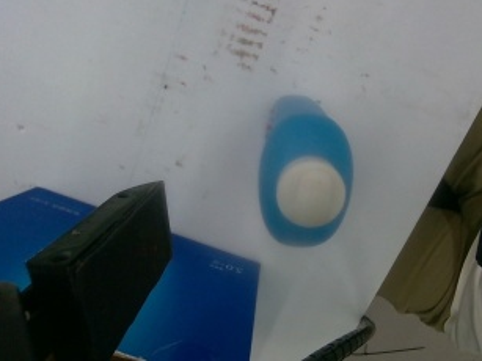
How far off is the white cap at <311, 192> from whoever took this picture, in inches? Roughly 6.0in.
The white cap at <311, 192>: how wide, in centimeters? Probably around 3.1cm.
